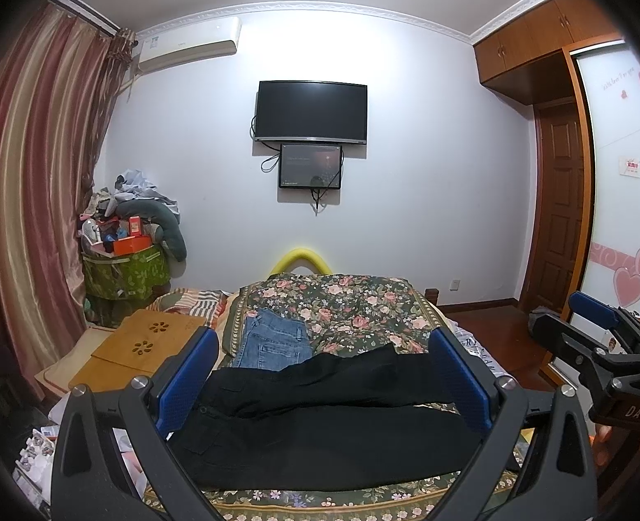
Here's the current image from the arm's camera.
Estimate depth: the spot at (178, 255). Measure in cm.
162.6
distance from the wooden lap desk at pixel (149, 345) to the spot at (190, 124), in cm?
152.8
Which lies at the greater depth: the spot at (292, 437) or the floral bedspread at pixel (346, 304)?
floral bedspread at pixel (346, 304)
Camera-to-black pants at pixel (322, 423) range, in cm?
34.6
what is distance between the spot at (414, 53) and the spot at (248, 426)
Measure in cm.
234.2
